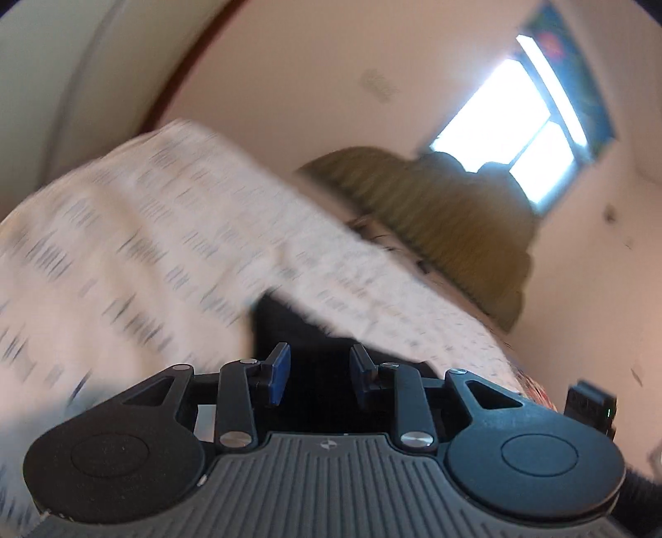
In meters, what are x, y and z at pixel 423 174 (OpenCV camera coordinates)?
(0.487, -0.514, 1.445)

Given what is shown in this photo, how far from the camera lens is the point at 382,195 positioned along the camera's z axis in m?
1.48

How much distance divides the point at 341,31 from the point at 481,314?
1974mm

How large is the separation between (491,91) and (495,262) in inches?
42.89

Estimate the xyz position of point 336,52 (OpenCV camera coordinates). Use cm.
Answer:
(4.7, -100.7, 112.2)

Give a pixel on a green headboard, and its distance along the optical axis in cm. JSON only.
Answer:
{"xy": [447, 224], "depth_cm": 161.4}

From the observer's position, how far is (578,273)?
6.437 ft

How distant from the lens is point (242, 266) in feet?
0.98

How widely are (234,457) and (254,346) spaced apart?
175 millimetres

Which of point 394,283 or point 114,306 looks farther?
point 394,283

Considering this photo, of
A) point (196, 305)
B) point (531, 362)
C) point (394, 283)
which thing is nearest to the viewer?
point (196, 305)

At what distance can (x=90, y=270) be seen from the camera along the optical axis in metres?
0.15

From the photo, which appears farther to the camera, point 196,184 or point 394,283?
point 394,283

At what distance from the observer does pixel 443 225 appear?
5.308 ft

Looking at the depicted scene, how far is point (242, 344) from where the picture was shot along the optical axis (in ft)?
0.72

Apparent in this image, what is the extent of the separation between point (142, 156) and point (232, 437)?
35.8 cm

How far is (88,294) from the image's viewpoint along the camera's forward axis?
14.2 centimetres

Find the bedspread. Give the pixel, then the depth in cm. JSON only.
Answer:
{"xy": [166, 232], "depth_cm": 23.8}

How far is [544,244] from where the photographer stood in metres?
1.86
